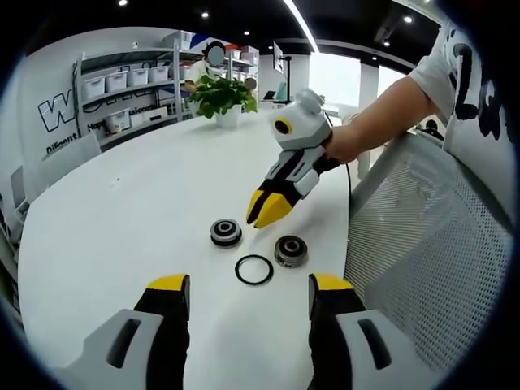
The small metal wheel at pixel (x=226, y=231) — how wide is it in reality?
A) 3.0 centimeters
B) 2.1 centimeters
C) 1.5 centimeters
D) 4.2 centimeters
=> D
